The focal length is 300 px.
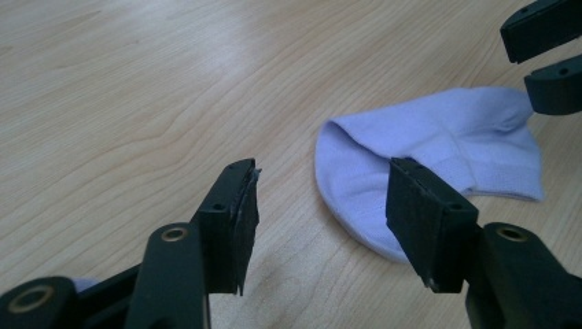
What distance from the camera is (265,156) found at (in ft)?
0.566

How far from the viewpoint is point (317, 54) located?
22.3cm

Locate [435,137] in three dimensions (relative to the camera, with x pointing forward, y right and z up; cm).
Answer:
(17.2, 8.4, 1.6)

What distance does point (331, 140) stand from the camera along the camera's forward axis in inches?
6.66

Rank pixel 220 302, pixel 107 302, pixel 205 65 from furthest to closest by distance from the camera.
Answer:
pixel 205 65, pixel 220 302, pixel 107 302

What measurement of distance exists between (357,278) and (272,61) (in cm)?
16.0

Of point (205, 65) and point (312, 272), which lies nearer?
point (312, 272)

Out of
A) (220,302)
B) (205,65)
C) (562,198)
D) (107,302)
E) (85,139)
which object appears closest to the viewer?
(107,302)

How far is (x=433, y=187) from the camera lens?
77 mm

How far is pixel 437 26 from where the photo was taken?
24.2cm

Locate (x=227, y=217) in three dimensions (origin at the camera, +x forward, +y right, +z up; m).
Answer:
(0.071, -0.015, -0.013)

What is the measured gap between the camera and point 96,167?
16.9 centimetres

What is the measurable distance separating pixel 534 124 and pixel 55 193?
0.928 ft

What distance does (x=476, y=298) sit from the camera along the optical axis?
0.216 ft

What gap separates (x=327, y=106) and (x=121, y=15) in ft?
0.658

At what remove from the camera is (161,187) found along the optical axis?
0.162 meters

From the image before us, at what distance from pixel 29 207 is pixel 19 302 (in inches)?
5.39

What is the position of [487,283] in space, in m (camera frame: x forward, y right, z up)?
(0.062, 0.041, -0.025)

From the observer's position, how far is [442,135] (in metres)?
0.174

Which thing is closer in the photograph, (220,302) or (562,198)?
(220,302)

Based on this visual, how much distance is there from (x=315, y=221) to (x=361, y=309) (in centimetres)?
4.5

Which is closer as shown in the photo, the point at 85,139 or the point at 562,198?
the point at 562,198
